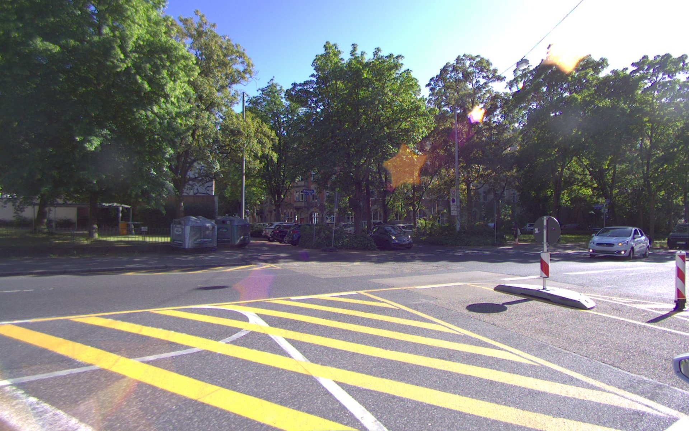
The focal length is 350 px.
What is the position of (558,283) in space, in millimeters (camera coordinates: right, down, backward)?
(5049, 1507, -8448)

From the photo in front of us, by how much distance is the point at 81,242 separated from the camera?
15556 millimetres

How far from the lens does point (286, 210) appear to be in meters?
70.0

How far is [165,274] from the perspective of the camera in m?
10.1

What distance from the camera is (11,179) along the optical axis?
44.5 ft

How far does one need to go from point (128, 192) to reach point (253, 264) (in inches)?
330

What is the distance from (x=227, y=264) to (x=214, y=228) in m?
4.41

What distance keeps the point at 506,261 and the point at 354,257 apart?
619cm

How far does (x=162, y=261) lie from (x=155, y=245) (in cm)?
390

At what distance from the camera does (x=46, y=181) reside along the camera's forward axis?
13.8 metres

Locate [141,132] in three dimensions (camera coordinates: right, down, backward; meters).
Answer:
(-9.43, -3.76, -16.22)

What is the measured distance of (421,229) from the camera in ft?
98.6

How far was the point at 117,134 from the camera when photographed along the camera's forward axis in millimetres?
15623

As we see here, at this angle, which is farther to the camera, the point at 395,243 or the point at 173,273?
the point at 395,243

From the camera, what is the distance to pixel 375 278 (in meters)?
9.19

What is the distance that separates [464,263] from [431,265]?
59.5 inches

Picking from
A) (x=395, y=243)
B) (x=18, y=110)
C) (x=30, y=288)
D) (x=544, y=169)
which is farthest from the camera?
(x=544, y=169)

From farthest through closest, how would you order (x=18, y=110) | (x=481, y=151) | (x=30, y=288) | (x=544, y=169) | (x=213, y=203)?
1. (x=213, y=203)
2. (x=544, y=169)
3. (x=481, y=151)
4. (x=18, y=110)
5. (x=30, y=288)

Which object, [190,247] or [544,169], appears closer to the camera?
[190,247]

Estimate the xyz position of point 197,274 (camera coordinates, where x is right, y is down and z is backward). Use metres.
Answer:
(-4.30, 1.54, -10.13)

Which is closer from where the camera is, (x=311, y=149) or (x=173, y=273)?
(x=173, y=273)

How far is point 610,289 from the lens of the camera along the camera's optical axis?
7.85 metres

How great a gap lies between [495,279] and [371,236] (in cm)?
1315
